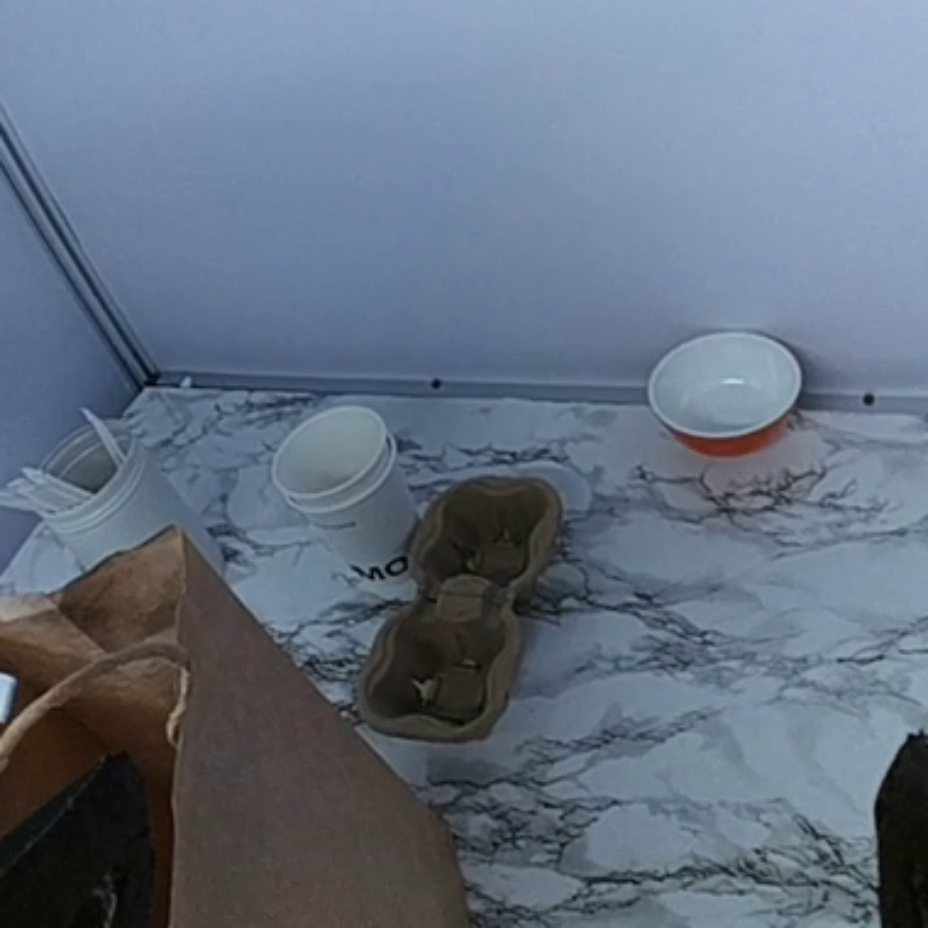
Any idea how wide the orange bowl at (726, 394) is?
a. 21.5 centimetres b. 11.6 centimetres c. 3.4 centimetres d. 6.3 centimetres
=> b
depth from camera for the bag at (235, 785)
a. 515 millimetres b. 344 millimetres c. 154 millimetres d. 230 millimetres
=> d
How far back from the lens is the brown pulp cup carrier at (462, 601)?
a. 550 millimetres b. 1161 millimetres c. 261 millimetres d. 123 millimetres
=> a
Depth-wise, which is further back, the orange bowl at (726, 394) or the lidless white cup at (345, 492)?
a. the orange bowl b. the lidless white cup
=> a
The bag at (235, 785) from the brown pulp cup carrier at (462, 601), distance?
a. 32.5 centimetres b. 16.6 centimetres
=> a
